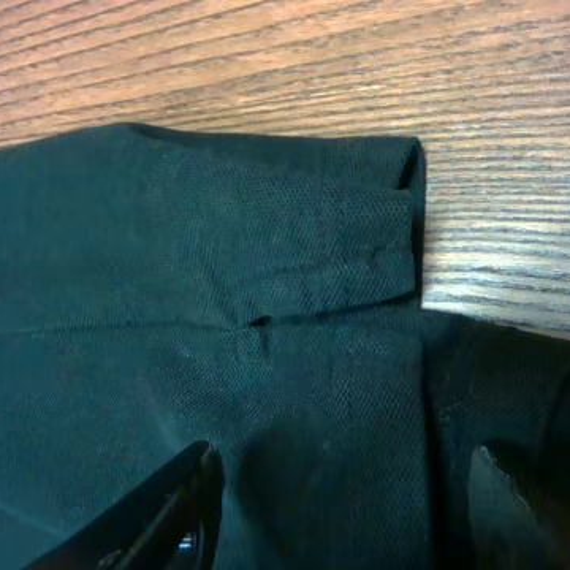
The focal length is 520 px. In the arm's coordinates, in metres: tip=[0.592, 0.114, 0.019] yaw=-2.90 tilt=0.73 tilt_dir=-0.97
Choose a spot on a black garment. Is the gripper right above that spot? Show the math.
Black garment: pixel (132, 285)
Spot straight below the gripper: (361, 464)
Error right in the picture ≈ -0.067 m
Error up in the picture ≈ 0.044 m
Picture right, in the arm's axes = (cos(yaw), sin(yaw)) = (cos(-2.90), sin(-2.90)) = (-0.971, -0.239)
Picture up, in the arm's axes = (-sin(yaw), cos(yaw)) = (0.239, -0.971)
Move = error right · picture right + error up · picture up = -0.067 · (-0.971, -0.239) + 0.044 · (0.239, -0.971) = (0.076, -0.027) m
New position = tip + move = (0.592, 0.114) + (0.076, -0.027) = (0.668, 0.087) m
Length of the move = √(0.076² + (-0.027)²) = 0.081 m
Lined up (within 0.02 m)? 0.081 ≥ 0.02, so no
